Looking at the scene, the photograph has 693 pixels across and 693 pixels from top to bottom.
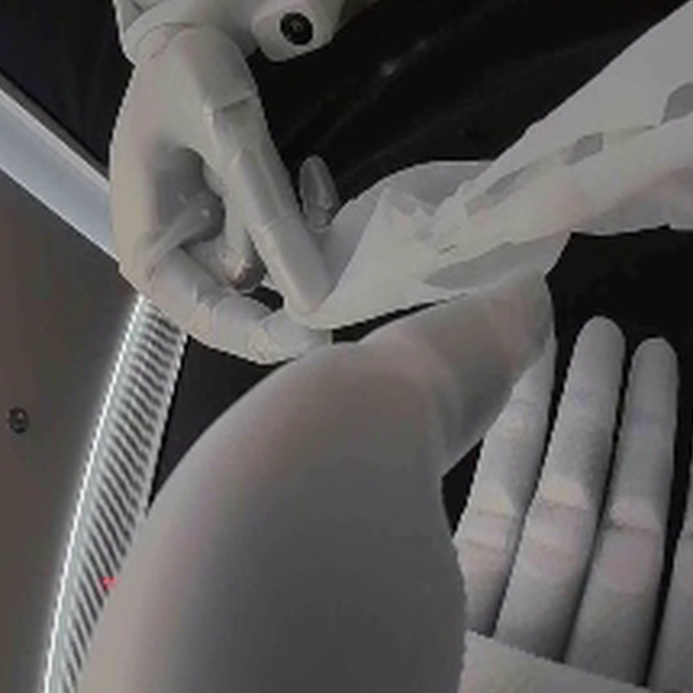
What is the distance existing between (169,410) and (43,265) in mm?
578

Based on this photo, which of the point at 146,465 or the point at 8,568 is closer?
the point at 8,568

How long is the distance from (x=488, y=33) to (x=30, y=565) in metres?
1.709

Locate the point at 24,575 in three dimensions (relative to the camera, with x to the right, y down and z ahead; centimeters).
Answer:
(-97.4, 49.8, 103.1)

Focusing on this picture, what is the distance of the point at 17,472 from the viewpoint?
3.561 feet

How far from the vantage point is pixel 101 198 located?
140.4 centimetres

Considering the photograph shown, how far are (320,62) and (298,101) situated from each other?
0.123 meters

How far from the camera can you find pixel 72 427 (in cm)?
123.8

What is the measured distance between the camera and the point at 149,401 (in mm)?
1431

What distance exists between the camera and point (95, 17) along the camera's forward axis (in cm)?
107.2

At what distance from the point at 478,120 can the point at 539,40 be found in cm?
22.1

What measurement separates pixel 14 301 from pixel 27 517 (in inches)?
20.52

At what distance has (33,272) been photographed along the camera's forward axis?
3.964 ft

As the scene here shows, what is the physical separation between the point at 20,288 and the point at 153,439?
593 millimetres

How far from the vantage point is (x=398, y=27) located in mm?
1097

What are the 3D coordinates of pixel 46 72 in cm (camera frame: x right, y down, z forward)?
(-97.6, -73.9, 117.2)

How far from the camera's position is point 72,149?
53.08 inches

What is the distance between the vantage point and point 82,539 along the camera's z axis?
1177 millimetres

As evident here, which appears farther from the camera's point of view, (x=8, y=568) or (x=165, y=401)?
(x=165, y=401)

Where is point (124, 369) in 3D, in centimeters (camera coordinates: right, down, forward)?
(-75.3, 4.3, 138.8)
